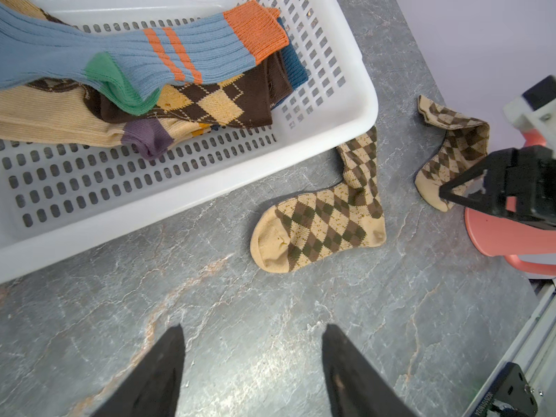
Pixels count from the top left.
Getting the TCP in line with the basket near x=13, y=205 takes 19 centimeters to the left and 0 centimeters up.
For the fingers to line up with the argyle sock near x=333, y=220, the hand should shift 10 centimeters to the right.
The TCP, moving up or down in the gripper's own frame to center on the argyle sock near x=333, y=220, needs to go 6 centimeters down.
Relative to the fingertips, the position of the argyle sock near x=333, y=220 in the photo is higher.
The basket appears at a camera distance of 19 centimeters.
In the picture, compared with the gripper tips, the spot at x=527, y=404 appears lower.
